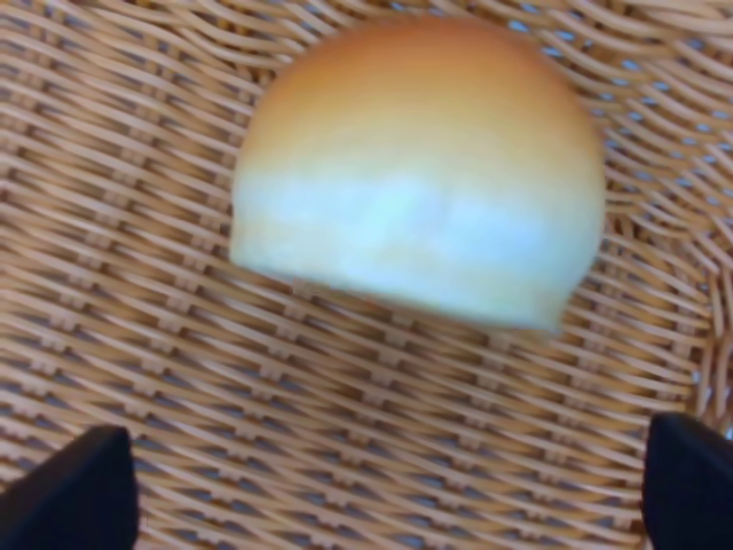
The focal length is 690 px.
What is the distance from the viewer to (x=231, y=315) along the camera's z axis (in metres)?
0.16

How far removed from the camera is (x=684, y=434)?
0.11 m

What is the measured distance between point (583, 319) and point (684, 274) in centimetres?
2.9

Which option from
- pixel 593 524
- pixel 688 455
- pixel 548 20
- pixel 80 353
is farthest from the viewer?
pixel 593 524

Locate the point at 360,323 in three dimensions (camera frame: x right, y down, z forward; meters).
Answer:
(-0.001, 0.011, 0.166)

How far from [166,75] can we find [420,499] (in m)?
0.12

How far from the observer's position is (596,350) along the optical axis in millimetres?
177

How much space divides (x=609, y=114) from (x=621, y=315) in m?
0.05

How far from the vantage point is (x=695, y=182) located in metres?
0.16

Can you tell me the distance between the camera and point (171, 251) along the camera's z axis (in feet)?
0.52

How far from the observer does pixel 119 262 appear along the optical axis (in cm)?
15.6

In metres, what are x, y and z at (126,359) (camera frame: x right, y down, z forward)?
(-0.054, 0.018, 0.157)

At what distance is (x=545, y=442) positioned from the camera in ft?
0.57

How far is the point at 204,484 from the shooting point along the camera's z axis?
0.16 meters

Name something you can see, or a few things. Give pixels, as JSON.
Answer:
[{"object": "red-yellow peach", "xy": [417, 172]}]

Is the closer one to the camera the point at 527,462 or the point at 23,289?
the point at 23,289

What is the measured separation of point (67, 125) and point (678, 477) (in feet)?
0.46
